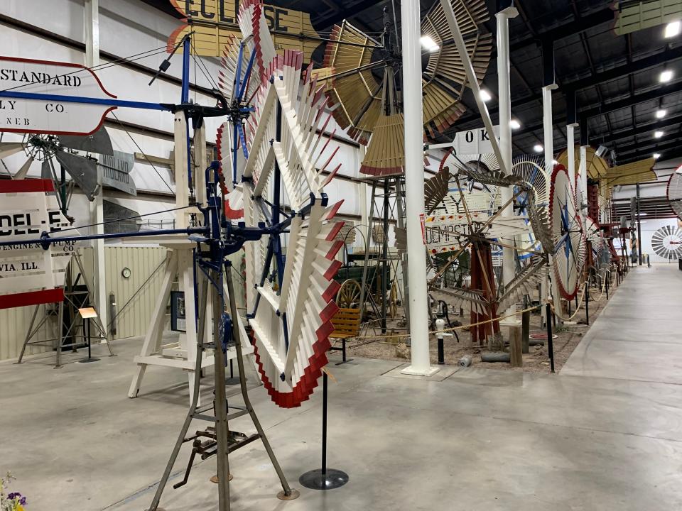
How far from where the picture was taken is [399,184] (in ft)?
25.4

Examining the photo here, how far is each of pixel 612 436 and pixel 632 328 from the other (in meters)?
5.61

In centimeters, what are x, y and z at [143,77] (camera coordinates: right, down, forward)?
(-388, -350, 933)

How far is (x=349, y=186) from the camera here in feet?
53.5

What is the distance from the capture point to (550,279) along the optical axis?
5.96 meters

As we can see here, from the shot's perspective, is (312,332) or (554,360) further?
(554,360)

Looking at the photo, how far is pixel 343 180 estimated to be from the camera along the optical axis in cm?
1593

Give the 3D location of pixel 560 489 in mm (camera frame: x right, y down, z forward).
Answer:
(1216, 1299, 2641)

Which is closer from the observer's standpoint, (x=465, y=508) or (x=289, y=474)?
(x=465, y=508)

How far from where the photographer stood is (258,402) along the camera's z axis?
14.9 feet

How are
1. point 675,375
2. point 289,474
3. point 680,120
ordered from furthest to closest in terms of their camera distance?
point 680,120
point 675,375
point 289,474

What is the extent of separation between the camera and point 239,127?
370 centimetres

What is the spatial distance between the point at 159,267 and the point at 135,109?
10.2 feet

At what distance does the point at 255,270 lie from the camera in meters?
2.71

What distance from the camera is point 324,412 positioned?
286 centimetres

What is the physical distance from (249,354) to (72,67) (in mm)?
3532

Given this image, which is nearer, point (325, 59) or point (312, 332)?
point (312, 332)

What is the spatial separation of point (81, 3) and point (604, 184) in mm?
22199

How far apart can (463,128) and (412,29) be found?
14.5 meters

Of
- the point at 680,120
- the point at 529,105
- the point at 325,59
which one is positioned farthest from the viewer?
the point at 680,120

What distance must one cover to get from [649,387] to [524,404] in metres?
1.44

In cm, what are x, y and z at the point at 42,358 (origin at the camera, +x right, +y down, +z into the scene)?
(-446, 153, 710)

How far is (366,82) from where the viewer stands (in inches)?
299
